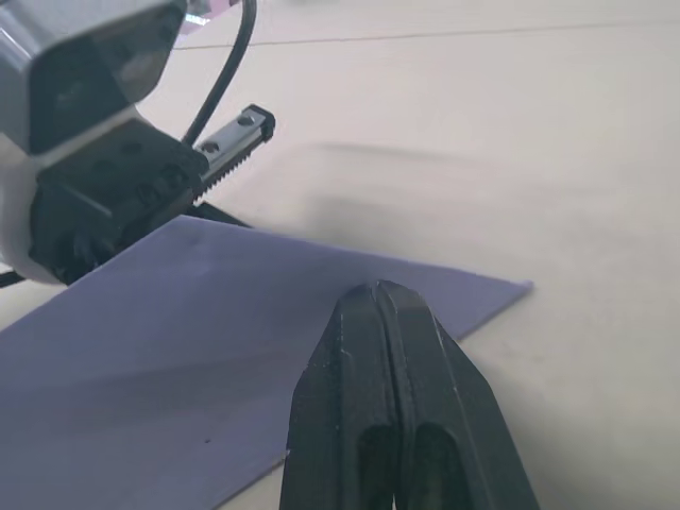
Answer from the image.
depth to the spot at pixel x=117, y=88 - 0.110 meters.
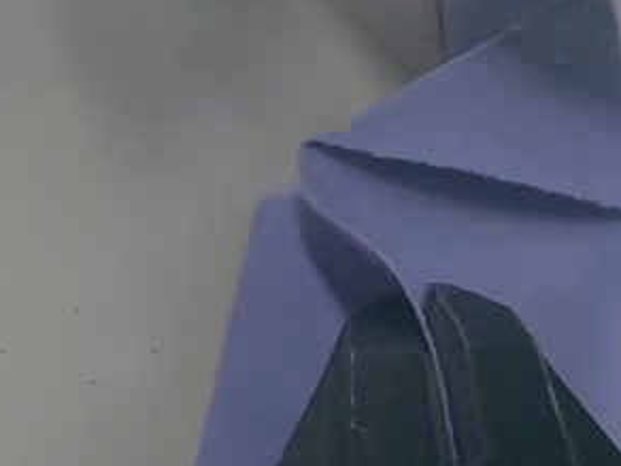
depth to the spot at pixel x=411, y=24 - 0.150 meters.
